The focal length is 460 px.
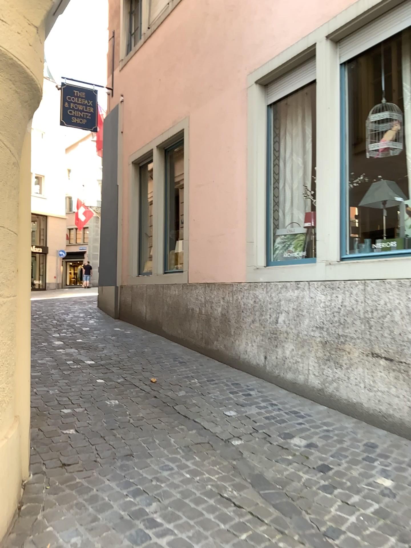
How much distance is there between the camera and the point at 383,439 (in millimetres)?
3189

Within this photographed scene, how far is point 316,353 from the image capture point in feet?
13.2

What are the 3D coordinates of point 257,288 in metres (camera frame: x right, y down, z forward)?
(0.52, 0.17, 4.73)

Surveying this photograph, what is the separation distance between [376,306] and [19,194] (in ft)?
8.60

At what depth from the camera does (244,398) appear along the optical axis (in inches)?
160

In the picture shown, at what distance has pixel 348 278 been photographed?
380 cm

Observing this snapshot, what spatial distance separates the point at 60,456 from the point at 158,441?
0.64 metres

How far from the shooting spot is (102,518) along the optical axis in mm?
2129

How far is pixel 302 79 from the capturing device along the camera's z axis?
4371 millimetres

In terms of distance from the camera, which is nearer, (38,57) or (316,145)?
(38,57)

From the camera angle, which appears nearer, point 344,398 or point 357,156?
point 344,398

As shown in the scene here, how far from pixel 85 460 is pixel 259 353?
2376 mm

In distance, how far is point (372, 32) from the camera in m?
3.86

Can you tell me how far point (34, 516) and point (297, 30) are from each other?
426 cm

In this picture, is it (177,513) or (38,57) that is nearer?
(38,57)

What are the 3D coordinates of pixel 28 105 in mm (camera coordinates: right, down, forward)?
(-802, -752, 2055)

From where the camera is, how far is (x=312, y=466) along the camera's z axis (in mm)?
2787

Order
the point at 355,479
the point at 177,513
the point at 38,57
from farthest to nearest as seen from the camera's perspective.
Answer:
the point at 355,479 → the point at 177,513 → the point at 38,57

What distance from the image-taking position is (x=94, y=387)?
411cm

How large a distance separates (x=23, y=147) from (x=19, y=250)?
21.4 inches

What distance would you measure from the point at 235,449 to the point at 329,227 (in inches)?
82.1

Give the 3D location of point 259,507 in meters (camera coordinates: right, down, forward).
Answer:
(0.27, 1.19, 2.31)

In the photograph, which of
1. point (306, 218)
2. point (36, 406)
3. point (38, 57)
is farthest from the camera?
point (306, 218)
